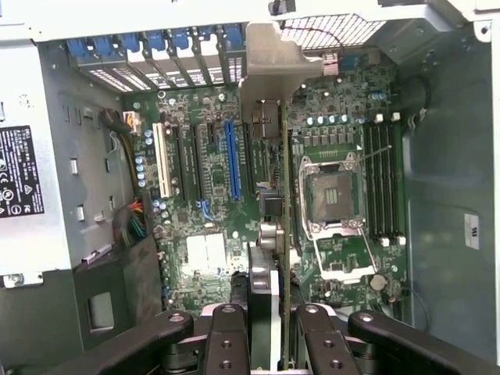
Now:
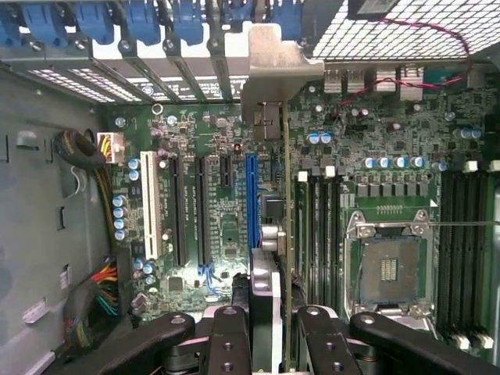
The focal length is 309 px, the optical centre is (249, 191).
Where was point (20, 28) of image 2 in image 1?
[88, 47]
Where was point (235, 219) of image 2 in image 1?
[221, 167]
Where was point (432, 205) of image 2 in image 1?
[358, 148]
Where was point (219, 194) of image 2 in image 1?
[209, 150]
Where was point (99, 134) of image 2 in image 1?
[124, 113]
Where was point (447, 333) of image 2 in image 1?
[374, 237]
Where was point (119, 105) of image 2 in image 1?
[135, 94]
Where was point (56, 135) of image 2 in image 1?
[100, 112]
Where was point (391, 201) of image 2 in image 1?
[328, 147]
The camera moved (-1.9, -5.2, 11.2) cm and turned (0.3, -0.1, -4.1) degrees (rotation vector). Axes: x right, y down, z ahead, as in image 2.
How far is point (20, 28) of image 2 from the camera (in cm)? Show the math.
Match in image 1: (88, 47)
Lens distortion: small
Without the rotation = (88, 47) rotated by (-0.3, 0.1, 4.1) degrees = (100, 38)
Disparity in x = 100 - 20 = 80 px
Pixels from centre = 100 - 249 = -149 px
Depth = (focal length * move right - pixels from centre * move ahead) / disparity = (309 * (-1.9) - (-149) * 11.2) / 80 = (-587.1 - (-1668.8)) / 80 = 1081.7 / 80 = 13.5 cm
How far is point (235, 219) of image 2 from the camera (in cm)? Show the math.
Match in image 1: (221, 167)
Lens distortion: small
Without the rotation = (221, 167) rotated by (-0.3, 0.1, 4.1) degrees = (223, 167)
Disparity in y = 167 - 219 = -52 px
Pixels from centre = 167 - 191 = -24 px
Depth = (focal length * move down - pixels from centre * move ahead) / disparity = (309 * (-5.2) - (-24) * 11.2) / (-52) = (-1606.8 - (-268.8)) / (-52) = -1338 / (-52) = 25.7 cm
